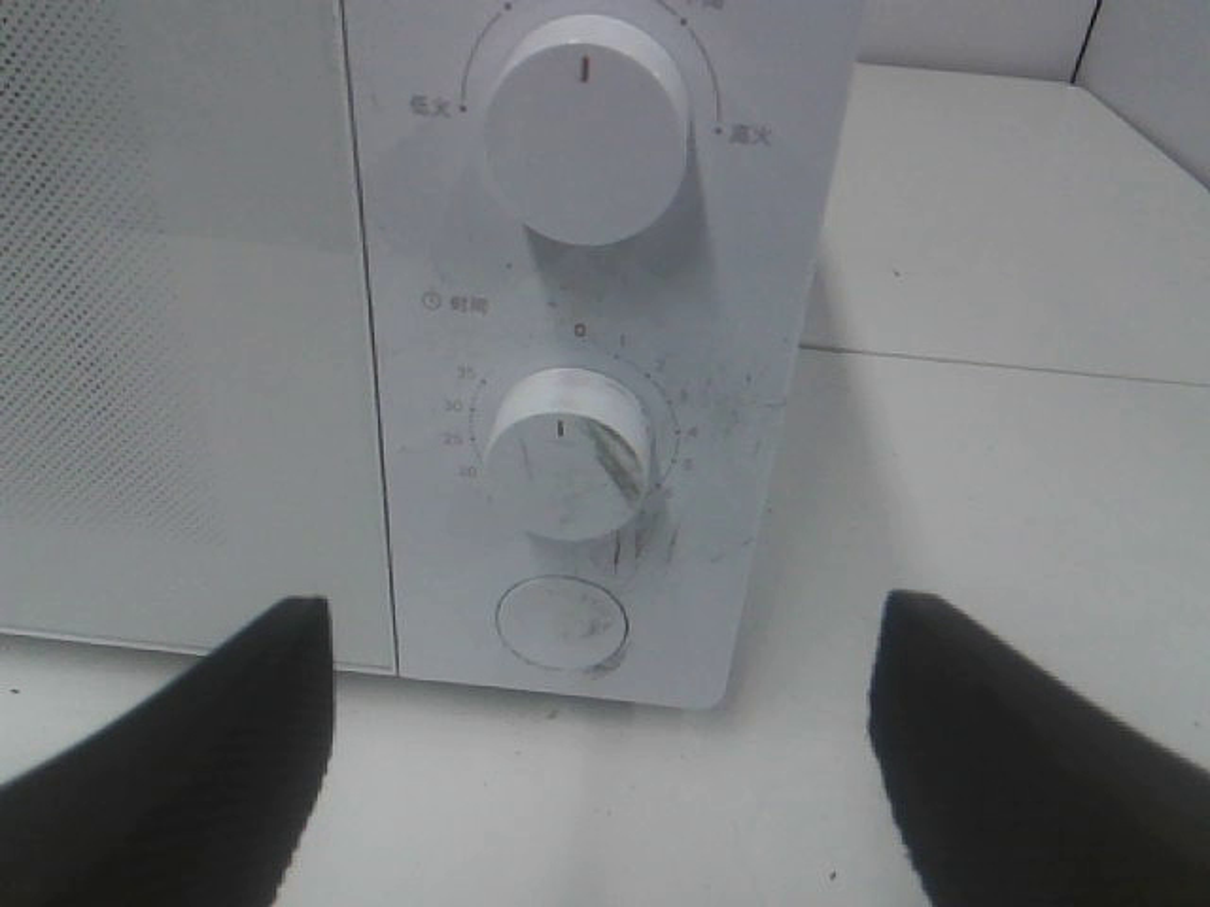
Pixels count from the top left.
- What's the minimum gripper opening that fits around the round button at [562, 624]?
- 3.5 cm
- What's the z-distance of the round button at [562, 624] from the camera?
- 25.6 cm
